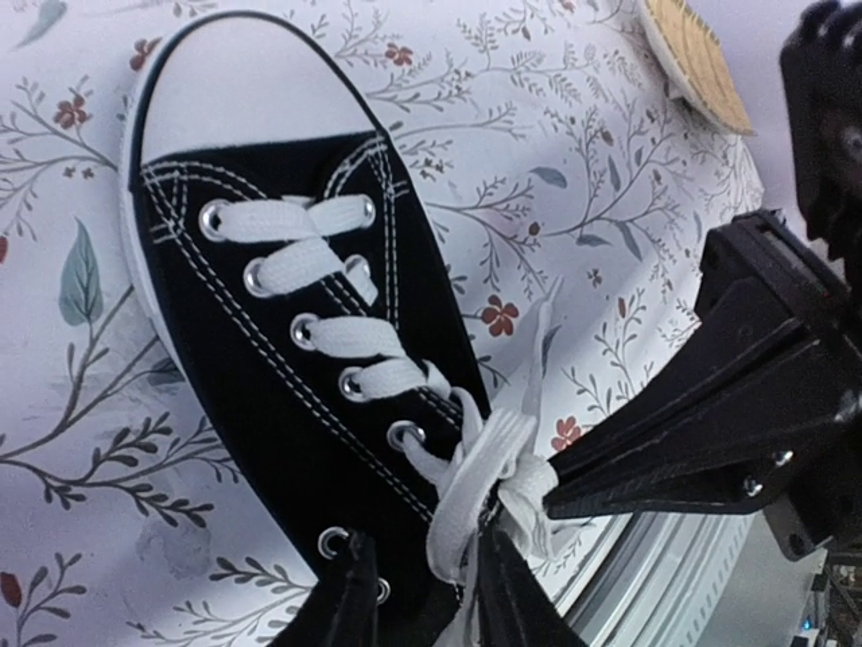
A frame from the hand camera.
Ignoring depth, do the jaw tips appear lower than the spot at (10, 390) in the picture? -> Yes.
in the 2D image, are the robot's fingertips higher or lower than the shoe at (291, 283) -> Lower.
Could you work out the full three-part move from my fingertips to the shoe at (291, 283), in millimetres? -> 31 mm to the left, 51 mm up and 30 mm forward.
